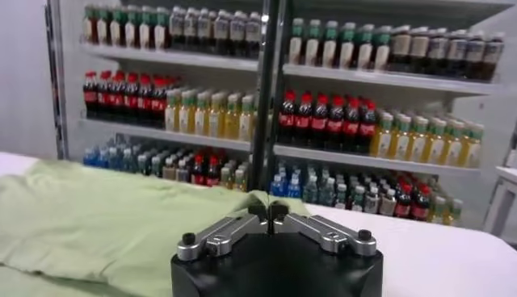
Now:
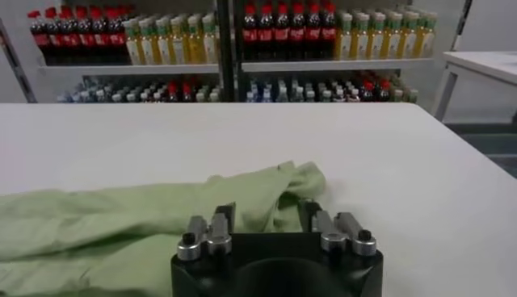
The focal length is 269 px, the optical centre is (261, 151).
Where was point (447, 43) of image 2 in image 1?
[497, 157]
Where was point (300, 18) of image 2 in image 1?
[339, 111]
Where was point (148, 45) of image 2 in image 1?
[185, 114]
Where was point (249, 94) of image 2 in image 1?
[276, 177]
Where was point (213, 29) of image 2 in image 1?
[251, 109]
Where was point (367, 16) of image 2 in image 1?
[409, 118]
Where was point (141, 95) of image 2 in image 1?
[166, 160]
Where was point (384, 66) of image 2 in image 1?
[424, 170]
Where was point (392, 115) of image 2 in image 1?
[468, 248]
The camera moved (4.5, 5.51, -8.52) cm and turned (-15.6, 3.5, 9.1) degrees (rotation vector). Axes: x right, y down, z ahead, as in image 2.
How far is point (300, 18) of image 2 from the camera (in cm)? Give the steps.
Same point in image 1: (339, 111)
Lens distortion: small
Corrected for the turn = (339, 111) rotated by (15.6, -3.5, -9.1) degrees = (314, 21)
Shift in x = 314 - 300 = 14 px
Pixels from centre = 314 - 261 = 53 px
Depth = (focal length · move right - pixels from centre · move ahead) / shift = (269 · 4.5 - 53 · (-8.52)) / 14 = (1210.5 - (-451.56)) / 14 = 1662.06 / 14 = 118.7 cm
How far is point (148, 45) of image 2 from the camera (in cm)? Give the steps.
Same point in image 1: (185, 114)
Lens distortion: small
Corrected for the turn = (185, 114) rotated by (15.6, -3.5, -9.1) degrees = (149, 49)
Shift in y = 49 - 45 = 4 px, too small to triangulate
Depth by eye ≈ 123.9 cm
